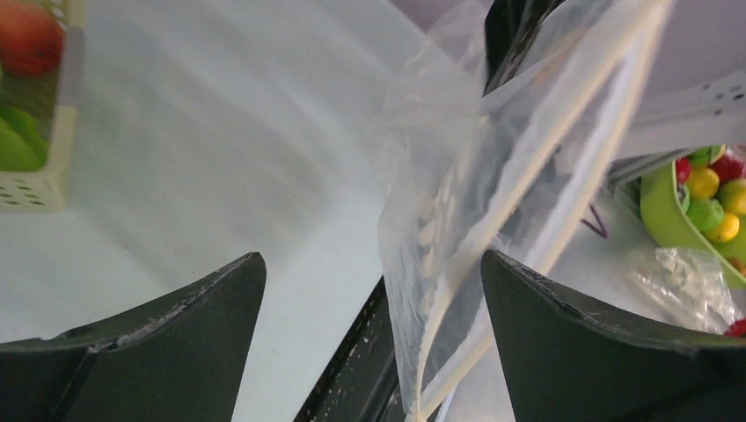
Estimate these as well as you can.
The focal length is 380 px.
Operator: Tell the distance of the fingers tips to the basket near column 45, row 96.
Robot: about 39.7 centimeters
